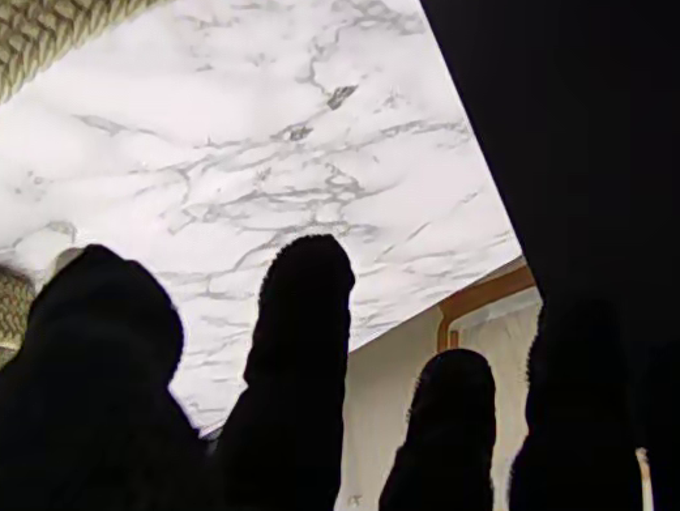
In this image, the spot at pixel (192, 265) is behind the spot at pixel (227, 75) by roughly 13 cm.
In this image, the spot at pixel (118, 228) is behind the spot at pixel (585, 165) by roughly 13 cm.
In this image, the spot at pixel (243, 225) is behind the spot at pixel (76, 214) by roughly 5 cm.
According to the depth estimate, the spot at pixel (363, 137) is 29 cm from the camera.
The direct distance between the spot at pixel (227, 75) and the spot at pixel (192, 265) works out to 15 cm.
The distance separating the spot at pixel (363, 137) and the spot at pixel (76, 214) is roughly 12 cm.
